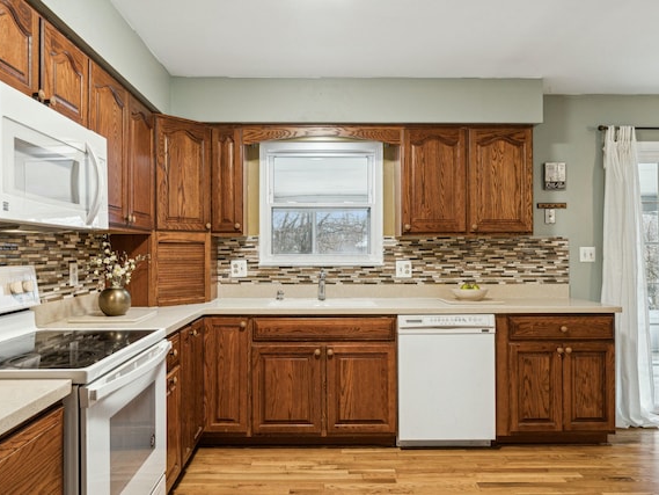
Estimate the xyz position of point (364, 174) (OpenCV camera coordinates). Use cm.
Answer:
(25, -53, 363)

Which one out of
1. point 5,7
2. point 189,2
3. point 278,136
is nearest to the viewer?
point 5,7

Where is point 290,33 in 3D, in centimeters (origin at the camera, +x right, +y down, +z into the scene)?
(-21, -115, 268)

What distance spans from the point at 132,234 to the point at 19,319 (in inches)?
40.5

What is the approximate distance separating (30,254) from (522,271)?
3.08 meters

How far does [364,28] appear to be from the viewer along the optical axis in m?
2.64

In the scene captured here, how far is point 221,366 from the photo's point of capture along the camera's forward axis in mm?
2958

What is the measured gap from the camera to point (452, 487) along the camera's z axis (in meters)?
2.56

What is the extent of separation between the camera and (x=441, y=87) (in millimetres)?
3336

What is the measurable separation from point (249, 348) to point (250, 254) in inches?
32.6

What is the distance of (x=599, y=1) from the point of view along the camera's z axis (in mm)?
2391

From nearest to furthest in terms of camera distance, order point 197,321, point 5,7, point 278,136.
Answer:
point 5,7, point 197,321, point 278,136

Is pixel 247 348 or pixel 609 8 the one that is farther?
pixel 247 348

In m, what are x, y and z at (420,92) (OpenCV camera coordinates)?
(0.61, -1.03, 3.33)

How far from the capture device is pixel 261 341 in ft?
9.74

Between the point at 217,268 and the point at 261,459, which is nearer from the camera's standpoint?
the point at 261,459

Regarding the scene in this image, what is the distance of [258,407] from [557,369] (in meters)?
1.80

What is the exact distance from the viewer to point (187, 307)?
9.87 ft

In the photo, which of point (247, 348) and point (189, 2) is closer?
point (189, 2)

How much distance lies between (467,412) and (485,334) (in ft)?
1.56

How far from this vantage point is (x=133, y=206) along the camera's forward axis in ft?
8.74

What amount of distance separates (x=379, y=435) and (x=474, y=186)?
169 centimetres

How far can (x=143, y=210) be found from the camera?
2.79 m
